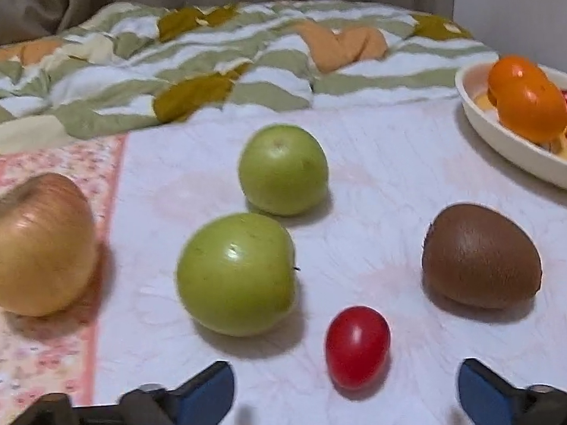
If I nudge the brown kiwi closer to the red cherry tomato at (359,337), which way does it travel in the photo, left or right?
left
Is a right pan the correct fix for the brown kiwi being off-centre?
yes
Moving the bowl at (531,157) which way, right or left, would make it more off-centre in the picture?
right
